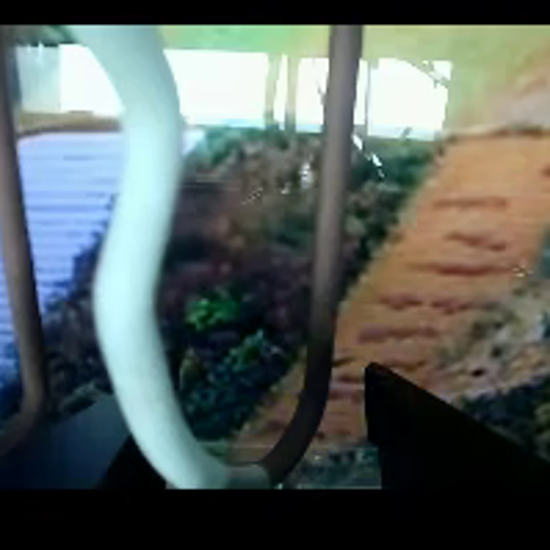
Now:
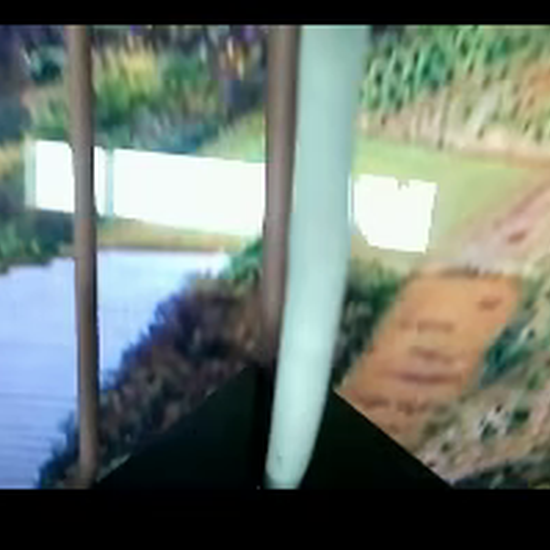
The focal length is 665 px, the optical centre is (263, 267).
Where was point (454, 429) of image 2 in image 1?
[508, 330]
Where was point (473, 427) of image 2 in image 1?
[533, 326]
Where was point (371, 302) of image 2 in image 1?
[397, 177]
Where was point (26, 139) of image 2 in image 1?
out of view
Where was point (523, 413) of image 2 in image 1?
out of view
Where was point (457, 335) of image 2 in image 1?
[513, 213]
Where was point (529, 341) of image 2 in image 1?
out of view
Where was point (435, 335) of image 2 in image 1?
[483, 215]
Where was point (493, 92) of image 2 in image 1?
out of view
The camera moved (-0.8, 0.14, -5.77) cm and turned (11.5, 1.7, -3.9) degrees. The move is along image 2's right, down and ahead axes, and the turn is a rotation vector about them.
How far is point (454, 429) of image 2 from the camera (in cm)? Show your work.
Same point in image 1: (508, 330)
Lens distortion: small
With the camera's turn undone = (508, 330) rotated by (-11.5, -1.7, 3.9) degrees = (486, 484)
Disparity in y = 484 - 429 = 55 px
Pixels from centre = 484 - 267 = 217 px
Depth = (focal length · move down - pixels from centre · move ahead) / disparity = (665 · 0.14 - 217 · (-5.77)) / 55 = (93.1 - (-1252.09)) / 55 = 1345.19 / 55 = 24.5 cm
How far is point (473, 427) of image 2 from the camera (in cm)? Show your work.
Same point in image 1: (533, 326)
Lens distortion: small
With the camera's turn undone = (533, 326) rotated by (-11.5, -1.7, 3.9) degrees = (512, 482)
Disparity in y = 482 - 427 = 55 px
Pixels from centre = 482 - 267 = 215 px
Depth = (focal length · move down - pixels from centre · move ahead) / disparity = (665 · 0.14 - 215 · (-5.77)) / 55 = (93.1 - (-1240.55)) / 55 = 1333.65 / 55 = 24.2 cm
